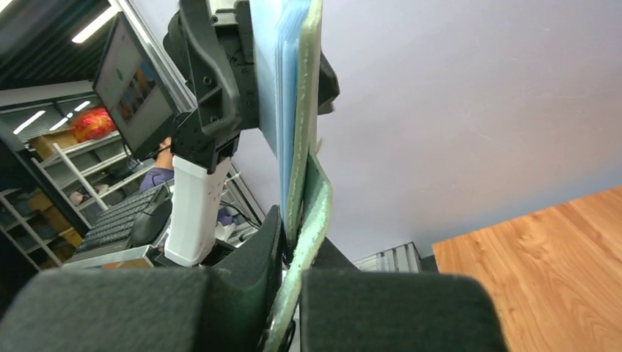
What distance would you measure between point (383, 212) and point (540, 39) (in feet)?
1.414

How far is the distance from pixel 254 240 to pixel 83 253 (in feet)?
2.538

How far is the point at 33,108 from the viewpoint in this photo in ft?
12.610

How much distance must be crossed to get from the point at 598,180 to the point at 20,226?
4956 millimetres

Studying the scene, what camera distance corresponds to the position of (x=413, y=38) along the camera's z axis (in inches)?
22.63

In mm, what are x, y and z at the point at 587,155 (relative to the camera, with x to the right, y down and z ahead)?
(530, -35, 593)

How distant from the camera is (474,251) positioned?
0.612 metres

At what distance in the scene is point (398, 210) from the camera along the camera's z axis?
70.7 cm

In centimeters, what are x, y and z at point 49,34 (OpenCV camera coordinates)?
(-269.2, -145.1, 325.3)

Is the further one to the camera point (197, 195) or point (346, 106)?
point (346, 106)

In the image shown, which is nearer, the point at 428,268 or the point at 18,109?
the point at 428,268

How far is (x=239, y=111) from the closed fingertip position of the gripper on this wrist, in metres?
0.073

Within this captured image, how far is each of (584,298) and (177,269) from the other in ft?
1.918

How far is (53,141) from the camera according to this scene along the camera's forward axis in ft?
11.877

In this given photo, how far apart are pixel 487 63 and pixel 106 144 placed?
14.979 ft

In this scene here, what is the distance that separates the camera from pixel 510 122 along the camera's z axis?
1.963 feet

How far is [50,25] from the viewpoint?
10.341ft

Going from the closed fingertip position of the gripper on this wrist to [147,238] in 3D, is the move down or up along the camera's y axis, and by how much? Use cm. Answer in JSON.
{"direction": "down", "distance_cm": 8.4}

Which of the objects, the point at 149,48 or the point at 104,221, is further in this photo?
the point at 104,221

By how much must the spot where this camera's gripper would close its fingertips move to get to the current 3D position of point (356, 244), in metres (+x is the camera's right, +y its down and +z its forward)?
(0.122, 0.150, 0.612)

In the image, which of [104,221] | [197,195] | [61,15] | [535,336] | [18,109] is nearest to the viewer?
[197,195]

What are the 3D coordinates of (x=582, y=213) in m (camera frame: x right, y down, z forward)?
(0.493, 0.070, 0.562)

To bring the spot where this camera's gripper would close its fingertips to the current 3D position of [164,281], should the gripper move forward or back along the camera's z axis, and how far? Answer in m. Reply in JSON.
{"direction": "back", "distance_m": 0.116}

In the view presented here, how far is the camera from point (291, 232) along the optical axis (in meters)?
0.102

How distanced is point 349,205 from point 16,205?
450.9 centimetres

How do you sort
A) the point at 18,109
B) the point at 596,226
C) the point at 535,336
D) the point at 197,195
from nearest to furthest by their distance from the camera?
the point at 197,195 → the point at 535,336 → the point at 596,226 → the point at 18,109

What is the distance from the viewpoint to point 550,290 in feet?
1.526
